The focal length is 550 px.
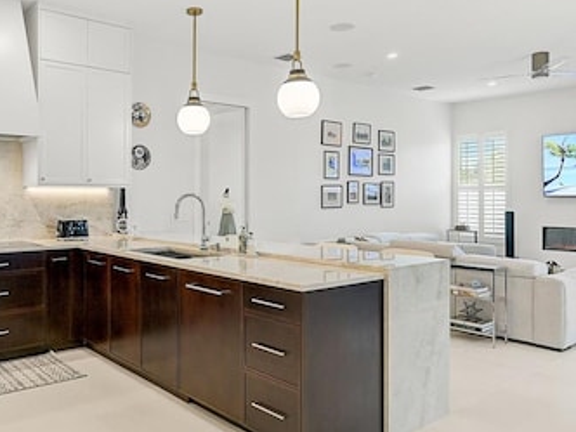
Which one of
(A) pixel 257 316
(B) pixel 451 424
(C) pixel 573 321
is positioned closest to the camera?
(A) pixel 257 316

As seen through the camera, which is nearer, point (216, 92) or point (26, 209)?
point (26, 209)

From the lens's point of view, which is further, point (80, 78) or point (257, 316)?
point (80, 78)

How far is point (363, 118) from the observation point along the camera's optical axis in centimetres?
839

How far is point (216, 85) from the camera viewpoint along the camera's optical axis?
627 cm

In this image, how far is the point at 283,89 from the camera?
3.41m

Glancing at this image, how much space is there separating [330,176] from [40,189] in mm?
4197

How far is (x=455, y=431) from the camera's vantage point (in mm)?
3323

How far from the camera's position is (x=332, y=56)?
6589 millimetres

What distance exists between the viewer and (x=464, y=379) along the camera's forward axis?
4241 millimetres

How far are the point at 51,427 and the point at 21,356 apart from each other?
4.40ft

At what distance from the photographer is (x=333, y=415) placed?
2798mm

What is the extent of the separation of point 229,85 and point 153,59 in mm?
1103

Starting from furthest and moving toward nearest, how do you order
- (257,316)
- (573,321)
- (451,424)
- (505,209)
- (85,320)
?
(505,209) → (573,321) → (85,320) → (451,424) → (257,316)

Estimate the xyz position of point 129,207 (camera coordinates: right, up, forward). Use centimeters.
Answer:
(-162, 9, 542)

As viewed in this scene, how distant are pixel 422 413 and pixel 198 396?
4.17ft

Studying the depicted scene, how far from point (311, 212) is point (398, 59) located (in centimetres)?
220

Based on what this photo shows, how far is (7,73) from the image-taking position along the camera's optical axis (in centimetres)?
412

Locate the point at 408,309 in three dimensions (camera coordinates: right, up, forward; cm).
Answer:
(63, -50, 317)

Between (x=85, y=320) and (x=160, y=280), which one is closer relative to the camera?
(x=160, y=280)

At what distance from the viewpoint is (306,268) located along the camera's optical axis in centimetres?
315

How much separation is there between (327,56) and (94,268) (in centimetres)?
384

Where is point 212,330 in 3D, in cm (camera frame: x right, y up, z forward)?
(-44, -65, 314)
